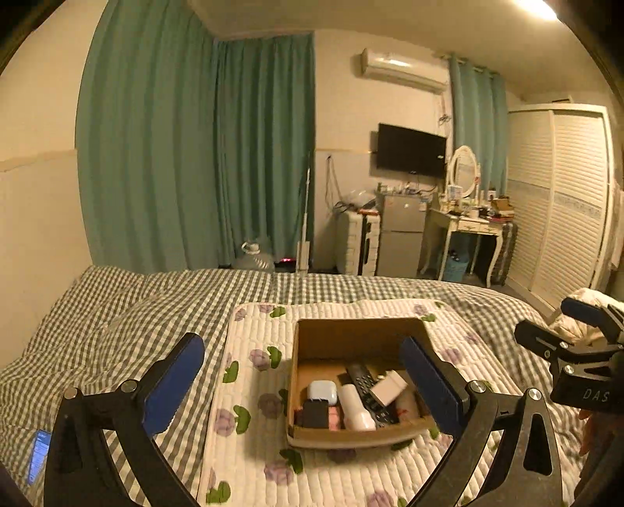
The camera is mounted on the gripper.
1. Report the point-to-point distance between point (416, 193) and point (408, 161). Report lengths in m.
0.36 meters.
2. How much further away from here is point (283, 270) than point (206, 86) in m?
0.81 meters.
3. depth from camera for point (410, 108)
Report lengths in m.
1.77 meters.
